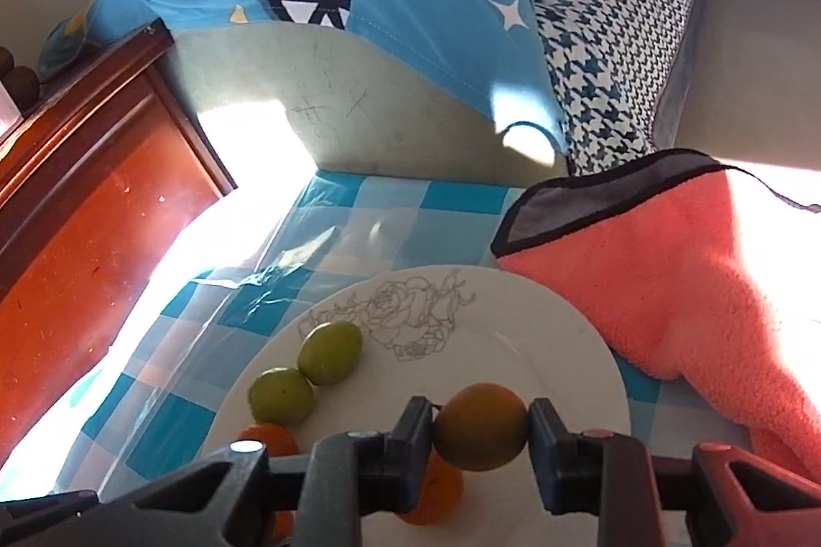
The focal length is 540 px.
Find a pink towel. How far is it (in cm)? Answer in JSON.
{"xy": [705, 276], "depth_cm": 21.5}
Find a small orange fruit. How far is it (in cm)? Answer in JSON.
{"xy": [442, 490], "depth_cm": 18.5}
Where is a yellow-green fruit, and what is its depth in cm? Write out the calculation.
Location: (330, 351)
Endpoints: (314, 384), (346, 321)
Size in the image = √((346 − 314)² + (384 − 321)²) = 71 px
True size ≈ 3.5 cm
Distance from the camera = focal length × true size / size in the image = 540 × 3.5 / 71 = 26.6 cm
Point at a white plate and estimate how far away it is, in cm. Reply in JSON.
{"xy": [442, 328], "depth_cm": 26.8}
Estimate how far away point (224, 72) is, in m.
0.37
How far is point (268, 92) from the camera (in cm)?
36.8
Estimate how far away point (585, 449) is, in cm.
9.9
